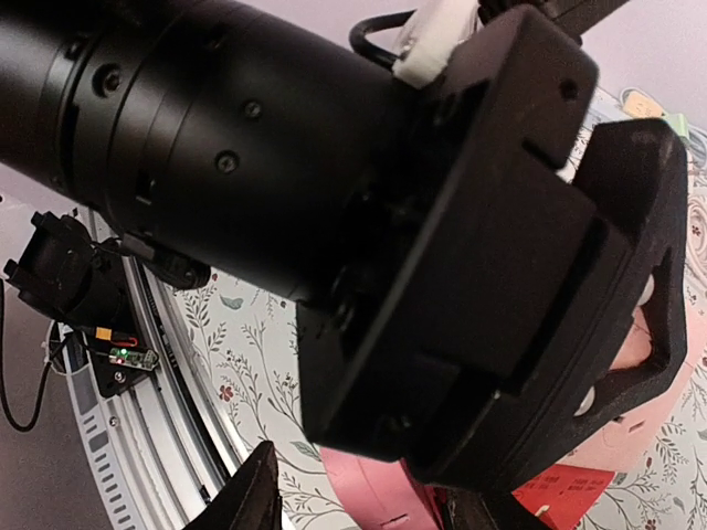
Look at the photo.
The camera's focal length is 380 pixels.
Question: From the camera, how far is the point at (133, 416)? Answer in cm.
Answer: About 30.3 centimetres.

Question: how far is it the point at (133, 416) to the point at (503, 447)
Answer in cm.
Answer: About 37.1 centimetres.

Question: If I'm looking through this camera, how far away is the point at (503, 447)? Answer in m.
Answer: About 0.047 metres.

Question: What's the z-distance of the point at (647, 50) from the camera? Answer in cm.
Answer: About 38.0 centimetres.

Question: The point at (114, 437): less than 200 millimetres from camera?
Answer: No.

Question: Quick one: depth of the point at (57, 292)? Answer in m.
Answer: About 0.246 metres.

